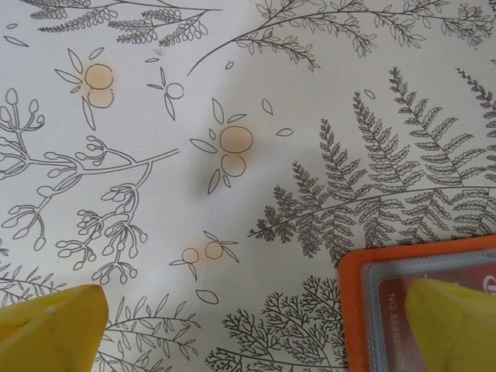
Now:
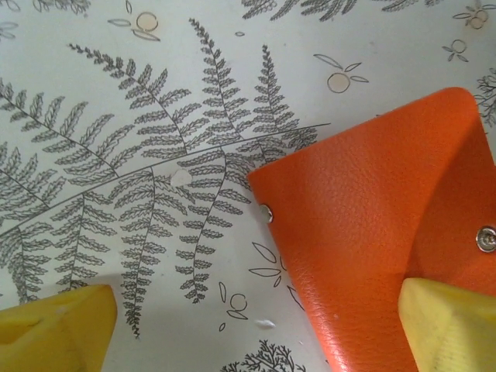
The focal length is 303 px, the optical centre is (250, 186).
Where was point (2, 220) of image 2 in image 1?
[370, 187]
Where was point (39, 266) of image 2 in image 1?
[385, 234]
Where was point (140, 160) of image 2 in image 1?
[482, 180]
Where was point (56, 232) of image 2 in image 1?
[406, 212]
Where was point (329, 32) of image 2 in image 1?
out of view
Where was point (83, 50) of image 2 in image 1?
[466, 76]
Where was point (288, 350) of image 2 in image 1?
out of view
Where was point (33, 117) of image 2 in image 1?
[415, 115]
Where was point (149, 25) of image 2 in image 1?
out of view
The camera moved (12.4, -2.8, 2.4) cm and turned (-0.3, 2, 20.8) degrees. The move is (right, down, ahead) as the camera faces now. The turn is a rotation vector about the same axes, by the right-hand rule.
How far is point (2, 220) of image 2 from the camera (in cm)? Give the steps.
Same point in image 1: (370, 187)
Lens distortion: small
Without the rotation = (370, 187) rotated by (0.3, -2, -20.8) degrees = (351, 145)
Parallax in x = 351 - 2 = 349 px
Pixels from centre = 351 - 250 = 101 px
Depth = (focal length * move right - pixels from centre * move ahead) / parallax = (303 * 12.4 - 101 * 2.4) / 349 = (3757.2 - 242.4) / 349 = 3514.8 / 349 = 10.1 cm
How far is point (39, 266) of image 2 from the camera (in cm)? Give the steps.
Same point in image 1: (385, 234)
Lens distortion: small
Without the rotation = (385, 234) rotated by (0.3, -2, -20.8) degrees = (380, 183)
Parallax in x = 380 - 39 = 341 px
Pixels from centre = 380 - 250 = 130 px
Depth = (focal length * move right - pixels from centre * move ahead) / parallax = (303 * 12.4 - 130 * 2.4) / 341 = (3757.2 - 312) / 341 = 3445.2 / 341 = 10.1 cm
